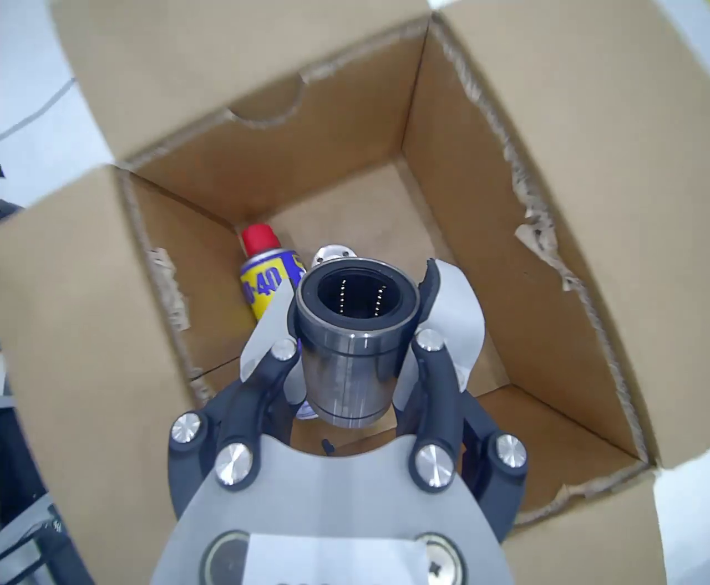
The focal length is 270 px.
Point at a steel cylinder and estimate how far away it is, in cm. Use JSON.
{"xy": [355, 359], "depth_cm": 9.7}
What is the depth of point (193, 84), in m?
0.156
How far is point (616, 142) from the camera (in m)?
0.121
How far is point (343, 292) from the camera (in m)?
0.126
